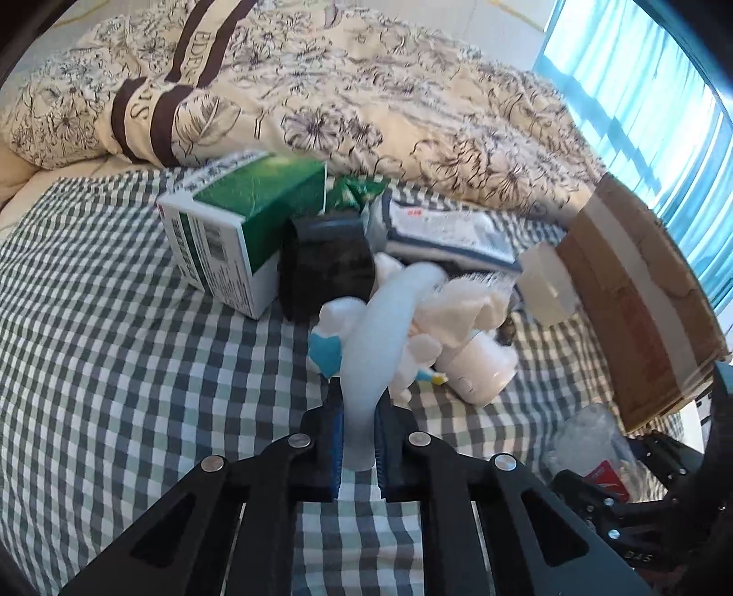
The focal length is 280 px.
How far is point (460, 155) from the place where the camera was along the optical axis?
0.997 ft

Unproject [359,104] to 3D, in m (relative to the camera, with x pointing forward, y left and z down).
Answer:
(0.295, -0.005, -0.274)

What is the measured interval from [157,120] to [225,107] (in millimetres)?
94

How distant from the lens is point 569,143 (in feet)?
1.144

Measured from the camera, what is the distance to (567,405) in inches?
7.51

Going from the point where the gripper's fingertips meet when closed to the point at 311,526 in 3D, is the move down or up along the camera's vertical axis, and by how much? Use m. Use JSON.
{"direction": "down", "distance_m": 0.073}

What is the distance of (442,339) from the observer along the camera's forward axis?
5.69 inches

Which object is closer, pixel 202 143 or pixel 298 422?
pixel 298 422

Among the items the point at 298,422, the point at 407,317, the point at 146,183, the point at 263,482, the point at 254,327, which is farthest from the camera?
the point at 146,183

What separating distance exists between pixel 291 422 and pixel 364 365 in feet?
0.227

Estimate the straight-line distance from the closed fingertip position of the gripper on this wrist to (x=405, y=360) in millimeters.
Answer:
30

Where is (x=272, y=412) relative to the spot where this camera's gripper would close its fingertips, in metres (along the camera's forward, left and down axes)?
(0.019, 0.047, 0.021)

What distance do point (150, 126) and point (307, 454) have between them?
1.307ft

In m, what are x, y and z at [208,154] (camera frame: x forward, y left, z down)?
(0.263, 0.174, -0.189)

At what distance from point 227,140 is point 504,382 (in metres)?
0.353

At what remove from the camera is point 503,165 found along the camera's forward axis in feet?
1.023

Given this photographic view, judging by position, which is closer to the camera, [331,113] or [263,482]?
[263,482]

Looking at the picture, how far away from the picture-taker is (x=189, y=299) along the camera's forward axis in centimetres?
18.5

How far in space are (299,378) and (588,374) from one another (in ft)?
0.906

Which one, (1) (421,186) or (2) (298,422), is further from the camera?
(1) (421,186)

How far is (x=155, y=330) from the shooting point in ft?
0.537

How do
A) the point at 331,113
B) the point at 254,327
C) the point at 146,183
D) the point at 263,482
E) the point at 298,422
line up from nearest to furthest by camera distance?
the point at 263,482, the point at 298,422, the point at 254,327, the point at 146,183, the point at 331,113

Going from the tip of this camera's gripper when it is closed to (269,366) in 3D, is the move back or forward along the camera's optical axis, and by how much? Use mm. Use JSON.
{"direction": "forward", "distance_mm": 37}

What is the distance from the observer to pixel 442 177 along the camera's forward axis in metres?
0.316

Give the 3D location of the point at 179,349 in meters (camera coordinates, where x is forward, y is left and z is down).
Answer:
(0.161, 0.117, 0.023)

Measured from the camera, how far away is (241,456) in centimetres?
13.3

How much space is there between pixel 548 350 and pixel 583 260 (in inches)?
6.02
